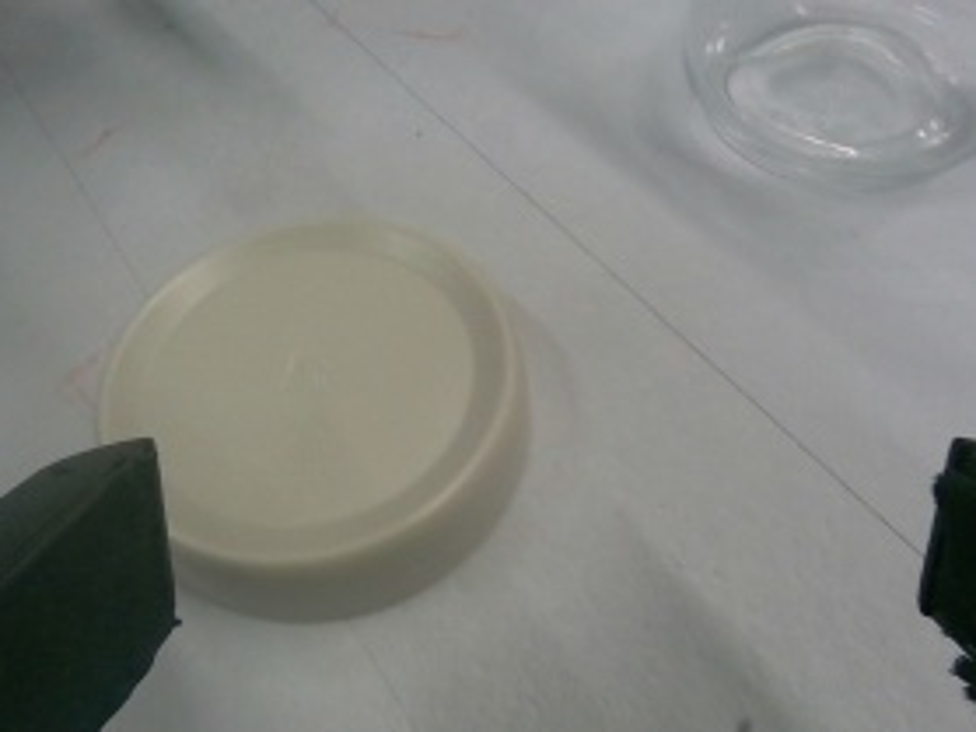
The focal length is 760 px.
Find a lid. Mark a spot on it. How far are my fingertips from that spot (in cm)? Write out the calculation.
Where the fingertips would meet: at (534, 464), depth ≈ 11.2 cm
Lid: at (320, 380), depth ≈ 14.6 cm
Forward = object depth - fingertip depth = 14.6 - 11.2 = 3.4 cm
Right of the fingertips ≈ -3.8 cm
Down from the fingertips ≈ -1.4 cm
Total distance = √(forward² + right² + down²) = √(3.4² + (-3.8)² + (-1.4)²) = 5.3 cm
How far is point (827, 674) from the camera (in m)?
0.13
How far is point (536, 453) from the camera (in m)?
0.16
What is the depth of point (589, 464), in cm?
15.4
